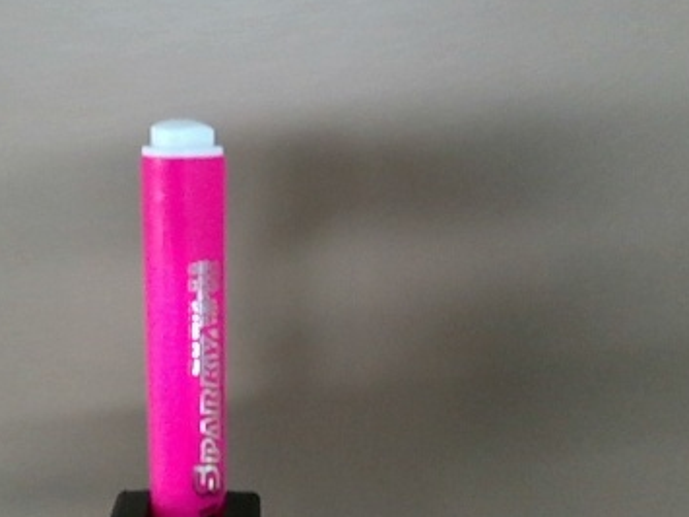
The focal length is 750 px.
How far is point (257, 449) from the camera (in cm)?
22.2
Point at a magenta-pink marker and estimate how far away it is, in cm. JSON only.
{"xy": [183, 325], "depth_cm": 13.4}
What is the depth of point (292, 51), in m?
0.190
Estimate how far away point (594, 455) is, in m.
0.211
